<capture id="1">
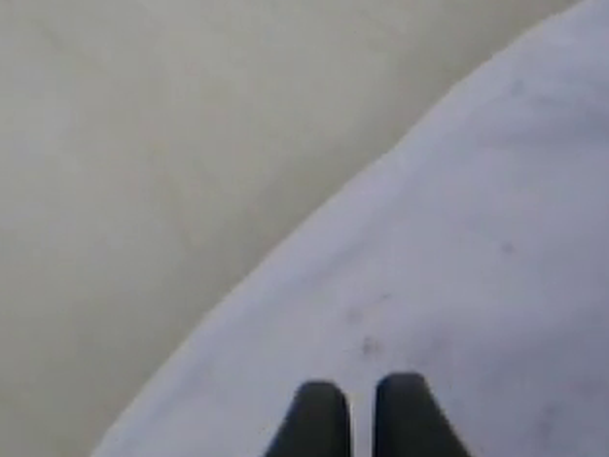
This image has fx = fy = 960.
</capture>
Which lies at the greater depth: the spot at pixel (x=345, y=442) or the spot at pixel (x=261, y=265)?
The spot at pixel (x=261, y=265).
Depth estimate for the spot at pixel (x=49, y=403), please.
22.1 centimeters.
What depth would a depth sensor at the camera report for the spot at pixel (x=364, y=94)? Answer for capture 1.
17.6 centimeters.
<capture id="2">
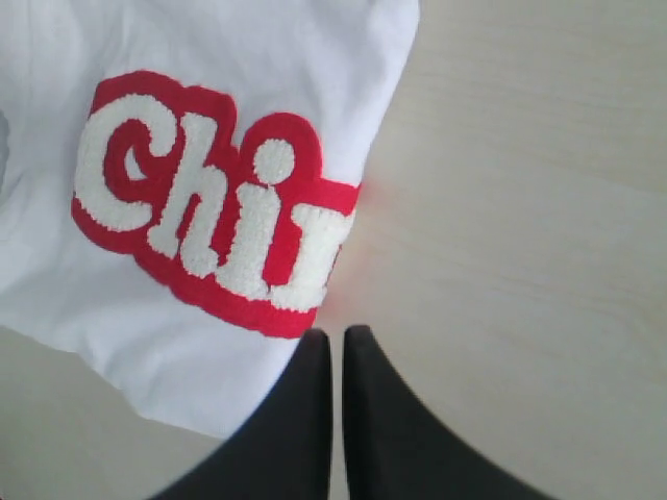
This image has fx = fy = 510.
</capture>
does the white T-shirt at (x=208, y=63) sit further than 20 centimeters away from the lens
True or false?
True.
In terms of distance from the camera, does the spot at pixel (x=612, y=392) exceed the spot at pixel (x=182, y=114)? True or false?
False.
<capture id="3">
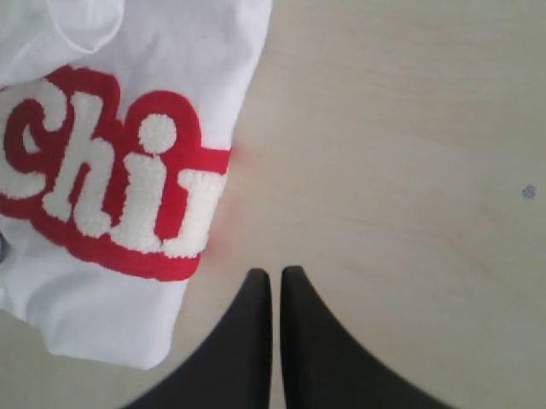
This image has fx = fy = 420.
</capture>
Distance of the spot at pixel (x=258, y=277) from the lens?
11.0 centimeters.
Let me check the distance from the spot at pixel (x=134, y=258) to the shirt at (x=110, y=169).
4.7 centimeters.
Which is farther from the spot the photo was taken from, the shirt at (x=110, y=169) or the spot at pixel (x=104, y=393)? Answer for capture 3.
The spot at pixel (x=104, y=393).
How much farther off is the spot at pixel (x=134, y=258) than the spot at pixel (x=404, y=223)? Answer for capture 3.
3.5 centimeters.
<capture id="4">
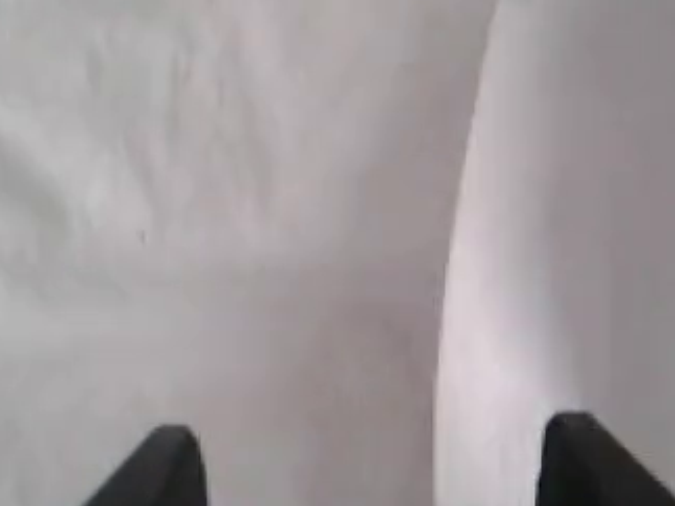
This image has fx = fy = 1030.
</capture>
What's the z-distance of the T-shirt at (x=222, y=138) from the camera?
27.9 centimeters.
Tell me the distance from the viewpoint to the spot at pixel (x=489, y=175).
23.2 centimeters.
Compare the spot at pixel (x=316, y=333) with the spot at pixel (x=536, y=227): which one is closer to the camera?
The spot at pixel (x=536, y=227).
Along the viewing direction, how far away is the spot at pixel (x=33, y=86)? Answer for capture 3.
24.2 centimeters.
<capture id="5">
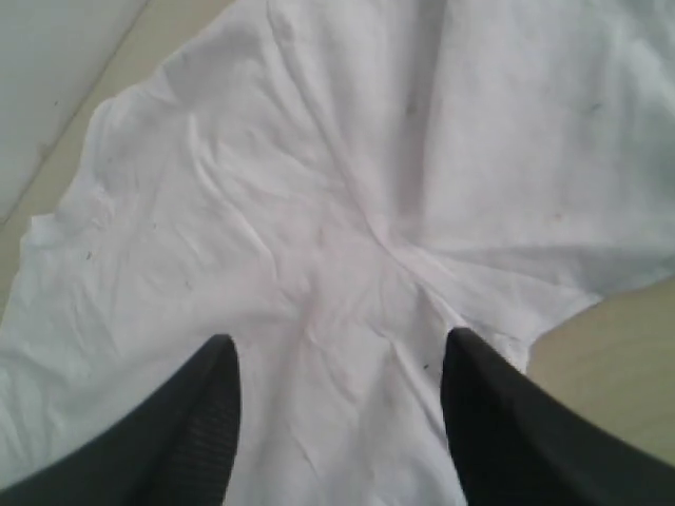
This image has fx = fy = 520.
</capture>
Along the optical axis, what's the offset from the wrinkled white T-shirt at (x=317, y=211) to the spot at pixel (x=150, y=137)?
7.1 centimeters.
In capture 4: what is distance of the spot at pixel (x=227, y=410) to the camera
27.3 centimeters.
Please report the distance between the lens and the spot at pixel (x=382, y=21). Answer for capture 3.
17.8 centimeters.
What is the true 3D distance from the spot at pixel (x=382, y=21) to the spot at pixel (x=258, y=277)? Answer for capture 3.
12.6 centimeters.
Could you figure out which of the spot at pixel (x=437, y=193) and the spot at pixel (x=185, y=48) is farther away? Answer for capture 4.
The spot at pixel (x=185, y=48).
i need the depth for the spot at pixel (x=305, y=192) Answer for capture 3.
19.8 centimeters.
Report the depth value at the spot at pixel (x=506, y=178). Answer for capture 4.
23.0 centimeters.
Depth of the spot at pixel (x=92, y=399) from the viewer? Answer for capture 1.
21.4 centimeters.
